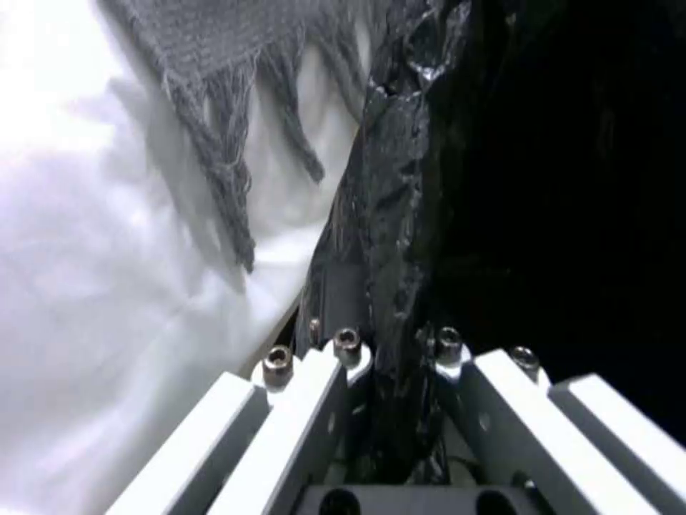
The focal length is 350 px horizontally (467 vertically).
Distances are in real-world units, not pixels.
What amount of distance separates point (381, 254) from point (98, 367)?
5.26 inches

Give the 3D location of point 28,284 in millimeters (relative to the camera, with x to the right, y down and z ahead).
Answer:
(-120, 8, 133)

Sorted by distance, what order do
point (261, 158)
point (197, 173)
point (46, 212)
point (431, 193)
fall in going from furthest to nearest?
point (261, 158) → point (197, 173) → point (46, 212) → point (431, 193)

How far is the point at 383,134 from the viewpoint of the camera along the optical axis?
0.347 ft

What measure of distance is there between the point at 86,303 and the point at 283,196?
0.14m

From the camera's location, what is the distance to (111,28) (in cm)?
16.0

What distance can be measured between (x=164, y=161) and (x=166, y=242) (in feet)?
0.10

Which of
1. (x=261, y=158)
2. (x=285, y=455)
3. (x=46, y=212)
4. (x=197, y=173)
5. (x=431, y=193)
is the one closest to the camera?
(x=285, y=455)

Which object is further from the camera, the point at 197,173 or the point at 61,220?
the point at 197,173

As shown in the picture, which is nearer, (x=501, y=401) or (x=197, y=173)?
(x=501, y=401)

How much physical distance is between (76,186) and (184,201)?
49 millimetres

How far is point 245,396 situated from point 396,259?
1.86 inches

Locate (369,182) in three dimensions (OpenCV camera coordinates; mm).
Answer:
(8, -17, 109)

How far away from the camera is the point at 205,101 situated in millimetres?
194

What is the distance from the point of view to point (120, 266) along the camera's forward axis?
16.0cm

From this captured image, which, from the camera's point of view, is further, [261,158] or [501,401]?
[261,158]

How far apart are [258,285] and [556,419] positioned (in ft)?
0.62

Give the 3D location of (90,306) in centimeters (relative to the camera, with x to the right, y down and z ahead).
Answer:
(-10.9, 1.6, 14.9)

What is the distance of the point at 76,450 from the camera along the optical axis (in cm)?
14.5

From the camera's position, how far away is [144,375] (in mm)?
168

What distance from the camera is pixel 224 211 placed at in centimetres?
20.5

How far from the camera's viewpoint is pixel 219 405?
78 mm

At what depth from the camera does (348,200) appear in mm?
125
